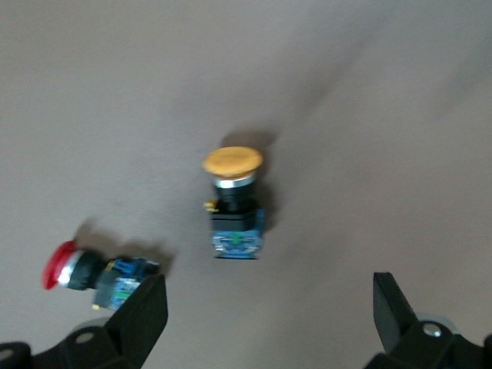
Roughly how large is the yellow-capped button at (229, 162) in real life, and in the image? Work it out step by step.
Actual span ~ 3.8 cm
Endpoints: (204, 162), (261, 162)
Span in pixels = 261 - 204 = 57 px
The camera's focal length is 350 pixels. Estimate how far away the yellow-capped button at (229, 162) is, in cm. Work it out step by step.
Depth = focal length * actual span / span in pixels = 350 * 3.8 / 57 = 23.3 cm
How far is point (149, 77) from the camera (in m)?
0.245
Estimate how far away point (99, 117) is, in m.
0.256
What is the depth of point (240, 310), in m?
0.311
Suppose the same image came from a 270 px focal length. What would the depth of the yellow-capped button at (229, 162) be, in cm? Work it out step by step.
Depth = focal length * actual span / span in pixels = 270 * 3.8 / 57 = 18.0 cm
